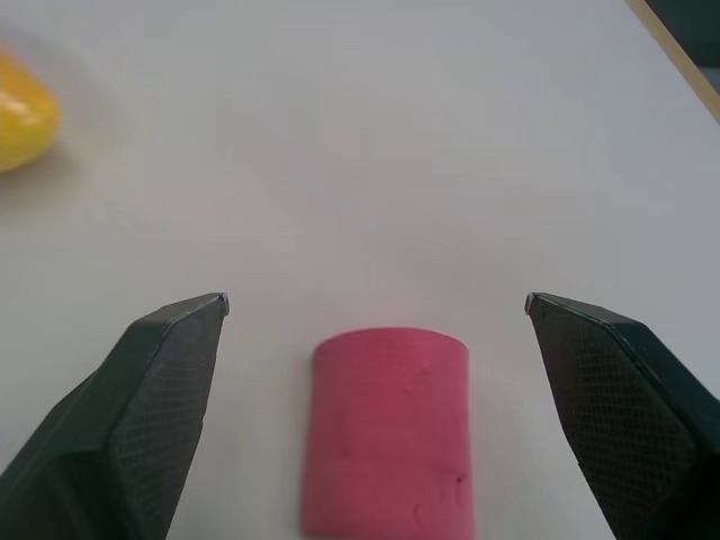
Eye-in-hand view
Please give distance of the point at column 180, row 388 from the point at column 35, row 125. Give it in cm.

11.4 centimetres

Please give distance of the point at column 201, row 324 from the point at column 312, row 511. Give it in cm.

5.4 centimetres

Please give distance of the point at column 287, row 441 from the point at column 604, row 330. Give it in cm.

8.2 centimetres

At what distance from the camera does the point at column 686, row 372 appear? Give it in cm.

6.3 centimetres

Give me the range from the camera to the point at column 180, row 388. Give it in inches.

2.9 inches

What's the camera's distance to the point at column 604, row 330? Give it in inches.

2.8 inches

